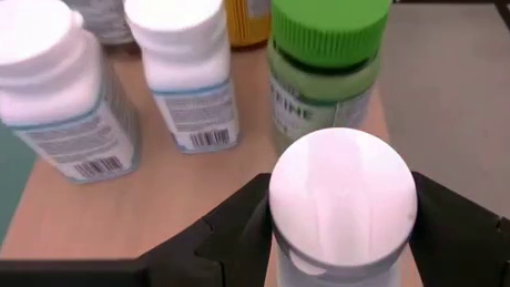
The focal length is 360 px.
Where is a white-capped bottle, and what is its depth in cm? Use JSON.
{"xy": [174, 11], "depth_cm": 14.4}
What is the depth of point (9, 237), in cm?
17.1
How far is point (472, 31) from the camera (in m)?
1.724
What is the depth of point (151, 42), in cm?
14.2
